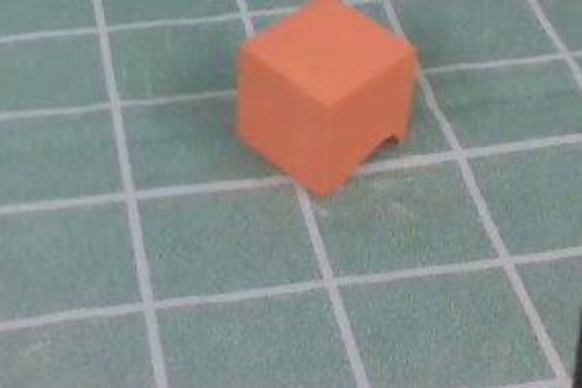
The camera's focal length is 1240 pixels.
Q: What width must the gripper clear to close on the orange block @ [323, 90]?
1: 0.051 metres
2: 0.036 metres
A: 1
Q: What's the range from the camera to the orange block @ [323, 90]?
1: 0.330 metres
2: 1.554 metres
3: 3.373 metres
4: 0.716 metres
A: 1
